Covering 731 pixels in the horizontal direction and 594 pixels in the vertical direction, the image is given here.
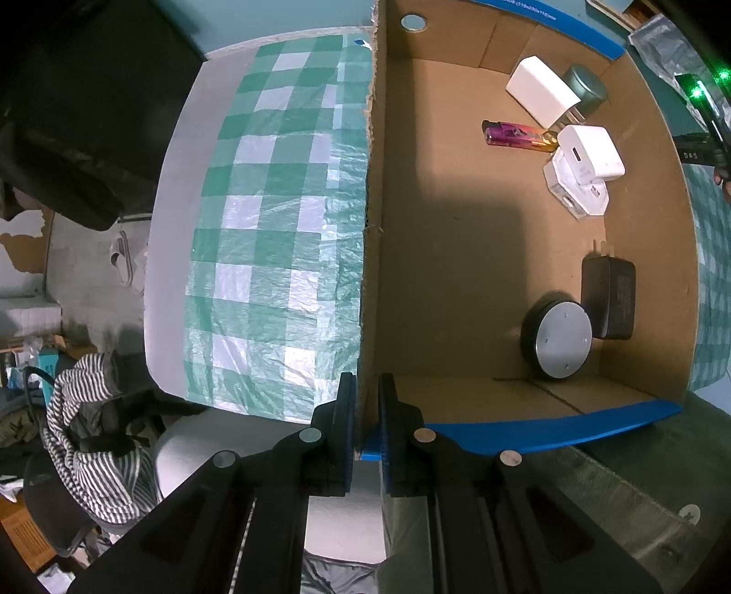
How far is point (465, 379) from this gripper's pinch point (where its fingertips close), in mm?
102

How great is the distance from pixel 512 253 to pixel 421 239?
0.074 meters

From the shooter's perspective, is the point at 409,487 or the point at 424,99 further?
the point at 424,99

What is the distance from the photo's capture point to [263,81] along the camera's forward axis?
201mm

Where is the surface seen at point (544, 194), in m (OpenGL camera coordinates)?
(0.155, 0.097, -0.189)

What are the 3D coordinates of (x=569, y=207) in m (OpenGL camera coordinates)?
(0.177, 0.086, -0.181)

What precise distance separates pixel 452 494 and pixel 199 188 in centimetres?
27.9

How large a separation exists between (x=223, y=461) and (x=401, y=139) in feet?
0.762

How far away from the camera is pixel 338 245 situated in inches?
8.06

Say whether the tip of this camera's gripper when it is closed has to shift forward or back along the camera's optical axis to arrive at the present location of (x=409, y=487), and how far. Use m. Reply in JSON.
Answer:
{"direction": "back", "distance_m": 0.066}

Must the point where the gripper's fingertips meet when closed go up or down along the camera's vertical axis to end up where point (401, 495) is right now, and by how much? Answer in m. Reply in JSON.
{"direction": "down", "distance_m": 0.017}

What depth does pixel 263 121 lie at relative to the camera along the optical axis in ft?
0.667

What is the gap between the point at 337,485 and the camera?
0.066 m

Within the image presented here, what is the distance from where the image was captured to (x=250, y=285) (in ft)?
0.689

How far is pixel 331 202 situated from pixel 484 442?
0.187 m

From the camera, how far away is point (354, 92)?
0.646ft

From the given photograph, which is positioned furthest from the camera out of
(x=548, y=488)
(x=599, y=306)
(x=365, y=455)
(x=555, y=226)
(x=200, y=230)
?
(x=200, y=230)

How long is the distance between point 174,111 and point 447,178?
30.30 inches

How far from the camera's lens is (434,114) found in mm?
192

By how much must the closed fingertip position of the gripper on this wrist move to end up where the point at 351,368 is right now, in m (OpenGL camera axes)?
(-0.009, -0.011, -0.077)

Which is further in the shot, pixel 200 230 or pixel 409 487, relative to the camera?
pixel 200 230

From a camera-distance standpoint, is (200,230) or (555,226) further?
(200,230)

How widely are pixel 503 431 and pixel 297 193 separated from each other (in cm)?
21.0

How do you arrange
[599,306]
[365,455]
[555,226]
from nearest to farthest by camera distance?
[365,455]
[599,306]
[555,226]

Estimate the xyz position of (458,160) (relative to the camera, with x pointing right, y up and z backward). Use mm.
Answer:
(76, 118, -193)

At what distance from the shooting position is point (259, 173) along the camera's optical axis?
206 mm

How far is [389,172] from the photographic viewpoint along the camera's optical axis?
196 millimetres
